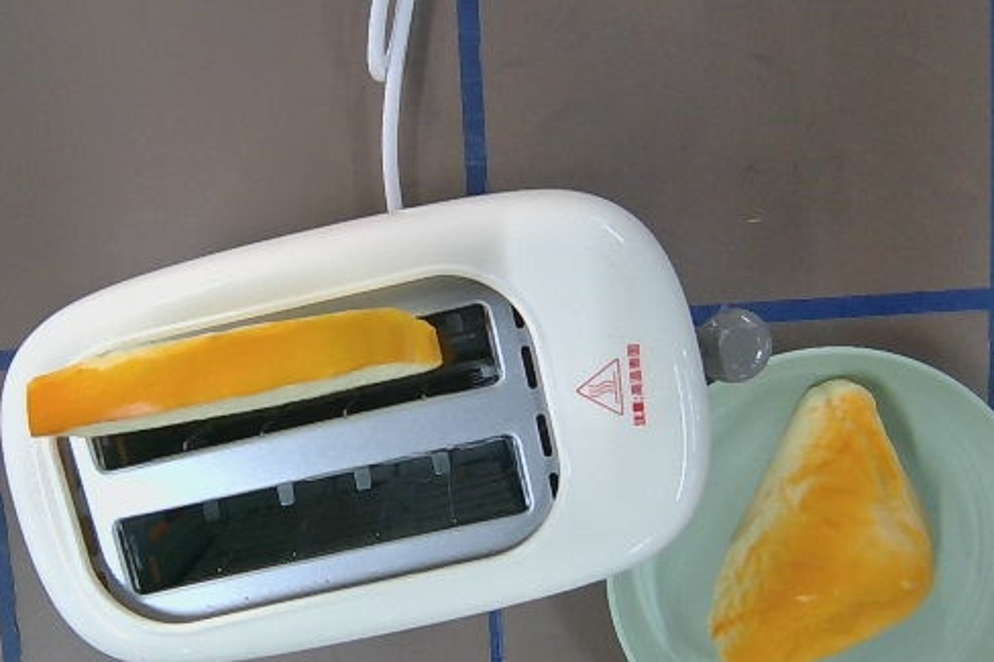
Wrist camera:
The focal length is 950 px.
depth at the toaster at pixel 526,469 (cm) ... 30
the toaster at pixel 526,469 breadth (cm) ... 13
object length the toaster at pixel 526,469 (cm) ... 22
